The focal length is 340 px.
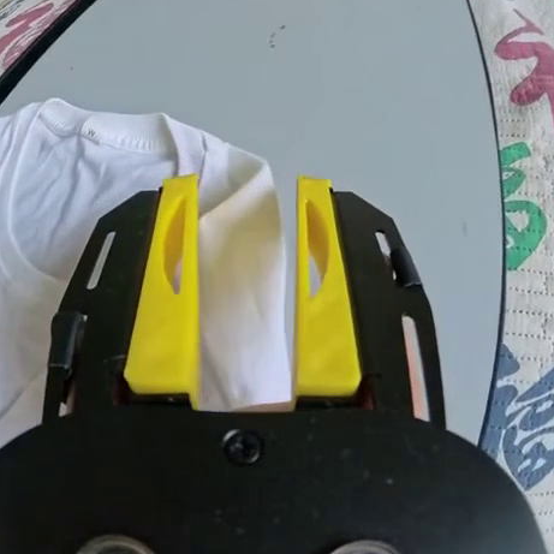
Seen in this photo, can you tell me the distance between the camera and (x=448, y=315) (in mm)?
199

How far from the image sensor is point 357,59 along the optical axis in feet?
0.850

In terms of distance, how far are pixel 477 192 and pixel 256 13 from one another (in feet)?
0.930

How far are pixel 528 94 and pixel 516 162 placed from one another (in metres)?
0.093

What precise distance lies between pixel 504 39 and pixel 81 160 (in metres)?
0.443

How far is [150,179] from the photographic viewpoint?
20.8 centimetres

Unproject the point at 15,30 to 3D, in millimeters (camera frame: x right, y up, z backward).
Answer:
(-420, 367, -333)

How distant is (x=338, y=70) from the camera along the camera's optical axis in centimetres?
25.6

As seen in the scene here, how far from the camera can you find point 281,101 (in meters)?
0.249

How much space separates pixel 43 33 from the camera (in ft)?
1.011

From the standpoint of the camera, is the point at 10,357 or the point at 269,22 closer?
the point at 10,357

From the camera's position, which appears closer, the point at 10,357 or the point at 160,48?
the point at 10,357

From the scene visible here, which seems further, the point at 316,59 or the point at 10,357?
the point at 316,59

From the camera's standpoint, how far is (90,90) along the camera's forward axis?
0.263 meters

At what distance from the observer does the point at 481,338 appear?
194mm

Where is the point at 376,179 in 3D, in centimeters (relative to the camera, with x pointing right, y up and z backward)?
(7.1, 6.6, -22.6)

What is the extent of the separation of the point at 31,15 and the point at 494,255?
0.691m

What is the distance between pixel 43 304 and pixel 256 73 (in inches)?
9.84

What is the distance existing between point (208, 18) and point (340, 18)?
14.5 cm

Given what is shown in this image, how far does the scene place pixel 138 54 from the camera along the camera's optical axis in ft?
0.900

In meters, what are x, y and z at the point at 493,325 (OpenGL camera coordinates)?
(0.137, -0.037, -0.196)
